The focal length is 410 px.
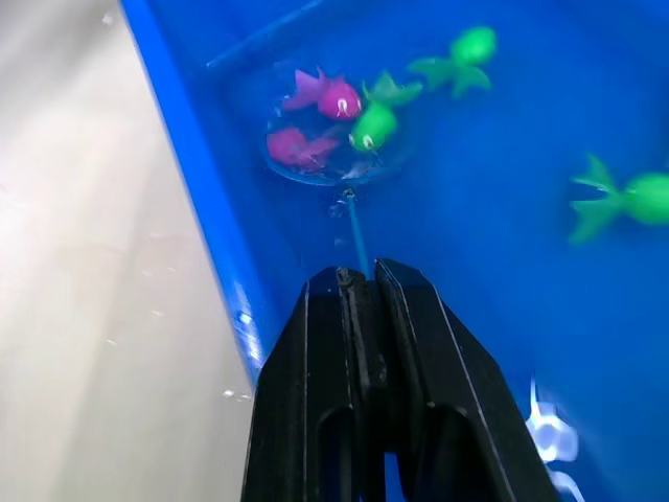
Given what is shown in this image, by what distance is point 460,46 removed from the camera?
176 millimetres

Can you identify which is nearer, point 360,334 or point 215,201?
point 360,334

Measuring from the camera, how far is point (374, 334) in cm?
6.7

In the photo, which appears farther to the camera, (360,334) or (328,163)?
(328,163)

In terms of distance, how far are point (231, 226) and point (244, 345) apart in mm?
34

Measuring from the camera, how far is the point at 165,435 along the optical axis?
0.557 ft

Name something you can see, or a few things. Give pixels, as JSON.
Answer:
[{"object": "small round net", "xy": [338, 145]}]

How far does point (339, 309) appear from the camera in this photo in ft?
0.225

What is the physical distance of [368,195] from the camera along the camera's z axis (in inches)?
6.52

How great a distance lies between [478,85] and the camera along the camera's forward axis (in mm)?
173

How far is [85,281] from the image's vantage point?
0.217 meters

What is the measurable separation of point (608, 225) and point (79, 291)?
243 millimetres

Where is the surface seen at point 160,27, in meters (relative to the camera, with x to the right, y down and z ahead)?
(-0.072, -0.091, 0.169)

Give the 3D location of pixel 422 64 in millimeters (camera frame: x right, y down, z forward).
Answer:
(39, -81, 182)

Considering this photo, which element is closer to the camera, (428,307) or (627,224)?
(428,307)

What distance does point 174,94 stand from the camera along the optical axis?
0.148 meters

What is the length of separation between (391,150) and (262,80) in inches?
3.05

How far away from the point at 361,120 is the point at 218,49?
8.4 centimetres
